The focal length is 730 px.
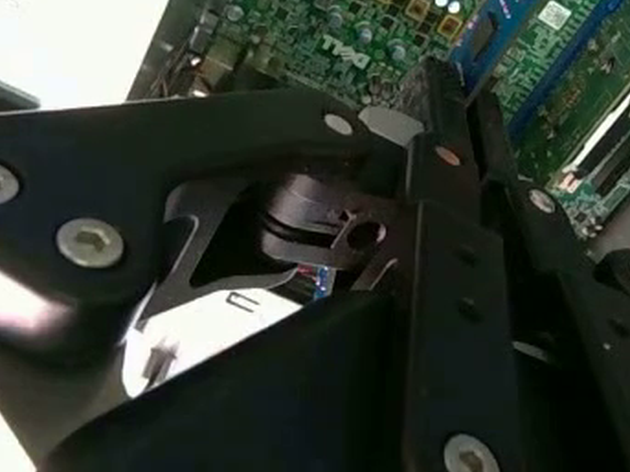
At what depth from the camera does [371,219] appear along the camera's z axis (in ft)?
0.383

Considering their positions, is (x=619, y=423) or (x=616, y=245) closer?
(x=619, y=423)

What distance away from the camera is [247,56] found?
0.366m

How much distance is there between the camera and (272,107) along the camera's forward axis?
0.112 meters

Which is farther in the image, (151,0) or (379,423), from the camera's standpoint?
(151,0)

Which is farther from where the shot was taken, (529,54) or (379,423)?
(529,54)

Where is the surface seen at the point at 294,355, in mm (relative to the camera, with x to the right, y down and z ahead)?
(-2, 13, 80)

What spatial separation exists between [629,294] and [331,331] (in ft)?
0.183

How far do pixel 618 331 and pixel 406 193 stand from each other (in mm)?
37

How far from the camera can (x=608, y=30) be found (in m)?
0.318

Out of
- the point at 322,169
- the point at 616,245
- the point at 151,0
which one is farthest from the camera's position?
the point at 616,245

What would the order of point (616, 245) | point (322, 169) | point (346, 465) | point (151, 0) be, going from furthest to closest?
point (616, 245), point (151, 0), point (322, 169), point (346, 465)

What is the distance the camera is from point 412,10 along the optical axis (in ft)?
1.122

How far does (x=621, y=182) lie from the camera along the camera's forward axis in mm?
392

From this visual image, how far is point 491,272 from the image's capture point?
9.5 cm

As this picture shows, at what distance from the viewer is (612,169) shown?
0.386 m

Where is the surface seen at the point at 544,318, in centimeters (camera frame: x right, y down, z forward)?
(3.3, 1.2, 10.3)

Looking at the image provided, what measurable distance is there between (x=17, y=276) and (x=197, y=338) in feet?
1.465

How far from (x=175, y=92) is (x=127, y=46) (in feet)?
0.388

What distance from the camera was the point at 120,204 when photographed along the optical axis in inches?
3.30

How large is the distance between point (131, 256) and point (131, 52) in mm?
162

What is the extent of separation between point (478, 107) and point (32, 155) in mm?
96

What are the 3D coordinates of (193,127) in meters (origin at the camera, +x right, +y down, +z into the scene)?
(-0.016, -0.015, 0.100)
